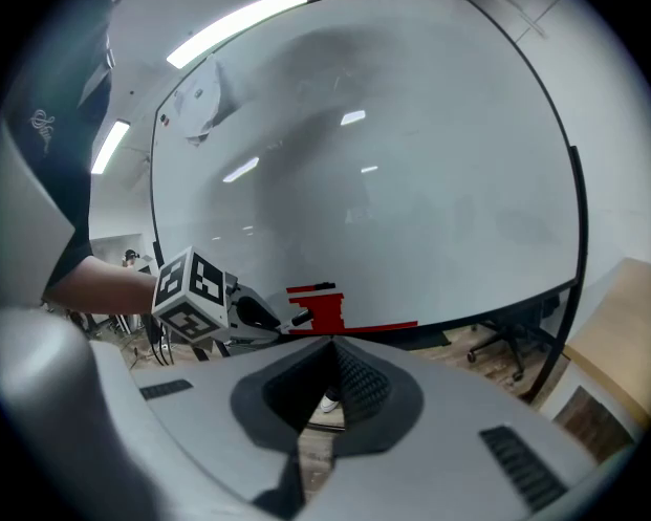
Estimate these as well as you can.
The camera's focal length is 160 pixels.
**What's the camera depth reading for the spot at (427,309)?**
230 millimetres

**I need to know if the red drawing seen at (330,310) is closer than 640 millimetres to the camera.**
yes

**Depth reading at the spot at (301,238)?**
264 millimetres

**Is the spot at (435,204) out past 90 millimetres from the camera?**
yes

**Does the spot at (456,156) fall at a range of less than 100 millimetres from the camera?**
no

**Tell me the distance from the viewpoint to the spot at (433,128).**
169 millimetres

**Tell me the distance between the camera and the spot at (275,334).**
251 millimetres

